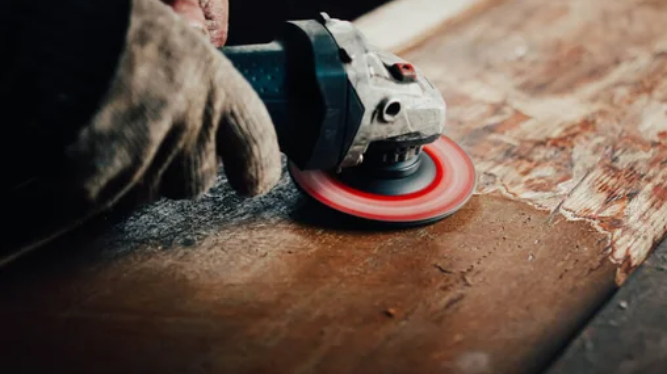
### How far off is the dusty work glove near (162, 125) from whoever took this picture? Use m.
0.623 metres

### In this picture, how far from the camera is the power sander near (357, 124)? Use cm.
70.3 centimetres

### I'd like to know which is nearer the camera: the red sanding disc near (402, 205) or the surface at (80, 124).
The surface at (80, 124)

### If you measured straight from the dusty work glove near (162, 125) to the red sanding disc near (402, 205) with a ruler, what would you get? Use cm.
20.4 centimetres

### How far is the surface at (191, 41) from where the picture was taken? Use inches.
24.9 inches

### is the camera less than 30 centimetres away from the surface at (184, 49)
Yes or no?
No

